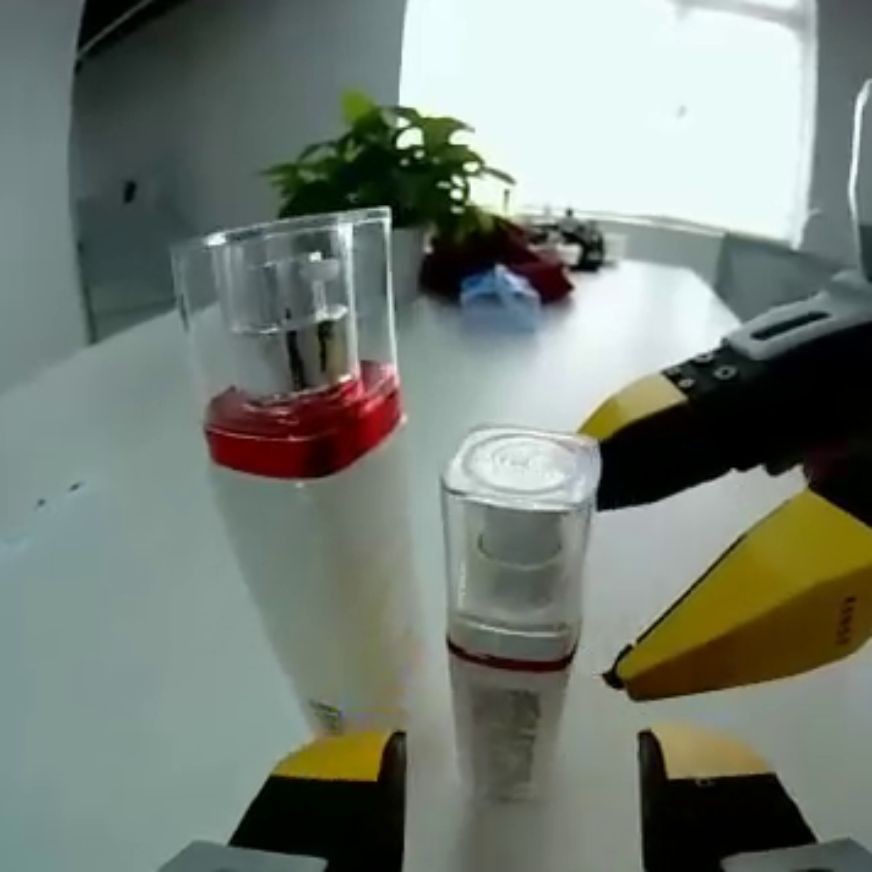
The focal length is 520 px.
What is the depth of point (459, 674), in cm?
11.0
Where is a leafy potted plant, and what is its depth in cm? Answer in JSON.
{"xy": [402, 160], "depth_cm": 64.6}
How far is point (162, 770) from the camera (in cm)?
14.6
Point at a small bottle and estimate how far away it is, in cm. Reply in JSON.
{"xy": [518, 483], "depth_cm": 9.2}
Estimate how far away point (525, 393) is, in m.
0.451
